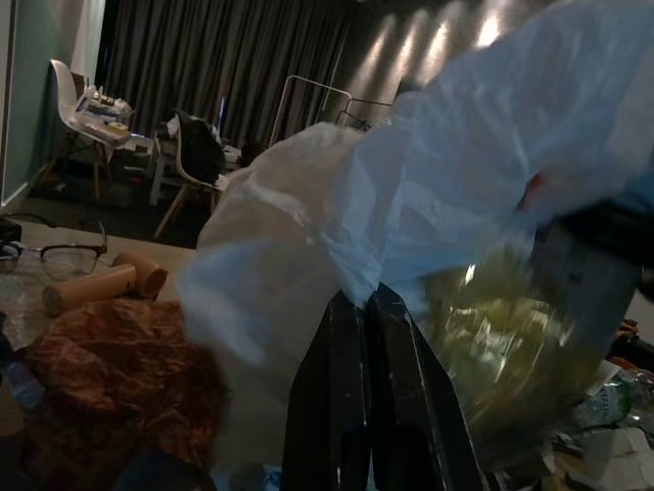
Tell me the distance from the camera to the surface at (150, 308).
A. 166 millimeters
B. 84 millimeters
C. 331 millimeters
C

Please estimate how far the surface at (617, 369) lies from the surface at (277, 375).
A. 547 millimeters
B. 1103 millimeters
A

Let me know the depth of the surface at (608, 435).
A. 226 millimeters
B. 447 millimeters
B

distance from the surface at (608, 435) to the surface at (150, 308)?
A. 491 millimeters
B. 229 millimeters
A

